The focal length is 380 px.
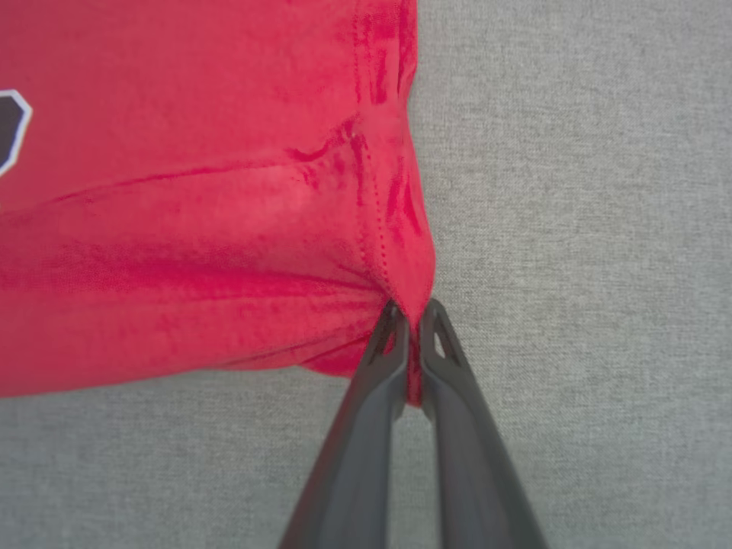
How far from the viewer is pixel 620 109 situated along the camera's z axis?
0.138m

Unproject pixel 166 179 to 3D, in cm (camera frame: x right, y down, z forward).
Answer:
(-6.9, -3.3, 13.6)

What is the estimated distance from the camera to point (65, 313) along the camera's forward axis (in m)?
0.133

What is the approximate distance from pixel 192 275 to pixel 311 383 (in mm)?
55

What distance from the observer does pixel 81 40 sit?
0.145 meters

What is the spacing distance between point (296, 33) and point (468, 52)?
0.221 feet

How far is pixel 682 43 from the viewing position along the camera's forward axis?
0.143m

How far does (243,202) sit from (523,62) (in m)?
0.120

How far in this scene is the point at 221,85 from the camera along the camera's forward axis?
0.467ft

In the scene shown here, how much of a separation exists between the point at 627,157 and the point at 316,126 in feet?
0.390

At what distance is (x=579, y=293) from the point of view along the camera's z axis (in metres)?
0.129

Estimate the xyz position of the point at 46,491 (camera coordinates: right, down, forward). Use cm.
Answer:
(-11.1, 7.5, 13.4)

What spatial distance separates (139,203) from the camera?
5.26 inches

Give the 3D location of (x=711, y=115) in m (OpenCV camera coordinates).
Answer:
(0.141, -0.065, 0.137)

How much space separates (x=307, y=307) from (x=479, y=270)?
0.201ft

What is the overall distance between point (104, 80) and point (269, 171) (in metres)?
0.074

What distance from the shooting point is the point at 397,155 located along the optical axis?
130 millimetres

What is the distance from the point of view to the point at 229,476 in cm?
13.1
